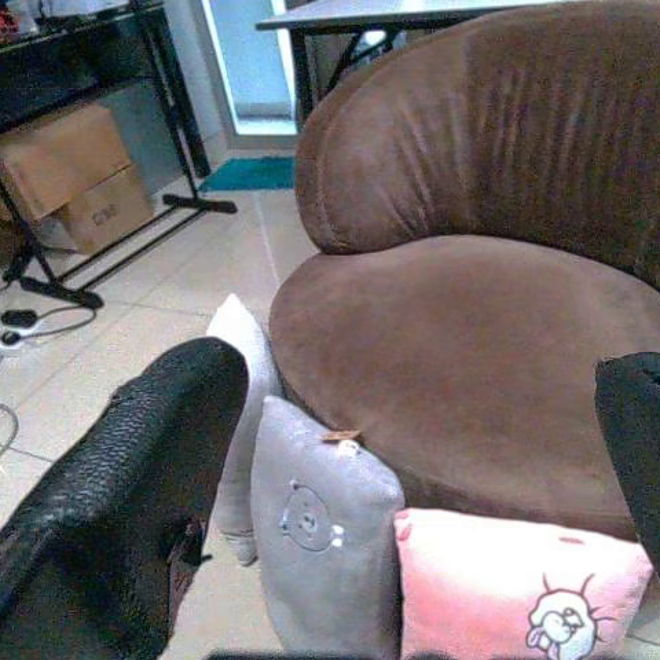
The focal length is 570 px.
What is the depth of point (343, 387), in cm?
75.2
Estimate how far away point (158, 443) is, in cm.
6.8
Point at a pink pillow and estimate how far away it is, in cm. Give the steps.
Location: (523, 607)
Edges: (401, 582), (644, 595)
Size in pixels = sqrt((644 - 401)^2 + (595 - 582)^2) = 243 px
Actual size: about 25.2 cm
Depth = focal length * actual size / size in pixels = 570 * 25.2 / 243 = 59.1 cm
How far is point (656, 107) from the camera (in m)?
0.80
